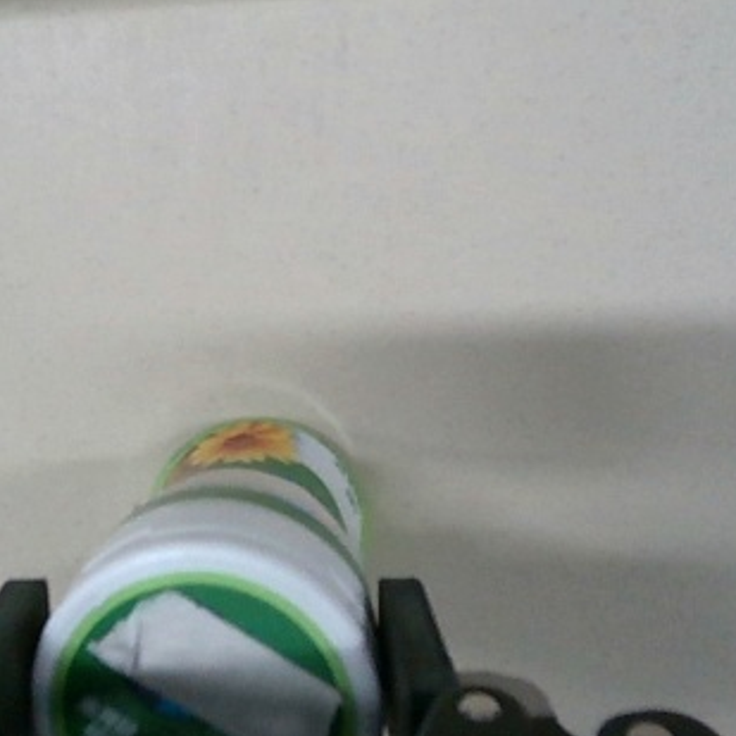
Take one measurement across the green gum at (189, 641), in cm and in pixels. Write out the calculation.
True size ≈ 5.0 cm
Edges: (39, 641), (372, 641)
Size in the image = 372 − 39 = 333 px
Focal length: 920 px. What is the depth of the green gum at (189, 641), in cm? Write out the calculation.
Distance = focal length × true size ÷ size in the image = 920 × 5.0 ÷ 333 = 13.8 cm
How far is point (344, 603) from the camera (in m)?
0.14
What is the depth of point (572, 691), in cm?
21.7
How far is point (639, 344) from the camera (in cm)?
20.7
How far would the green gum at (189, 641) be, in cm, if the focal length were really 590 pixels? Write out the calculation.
Distance = focal length × true size ÷ size in the image = 590 × 5.0 ÷ 333 = 8.9 cm
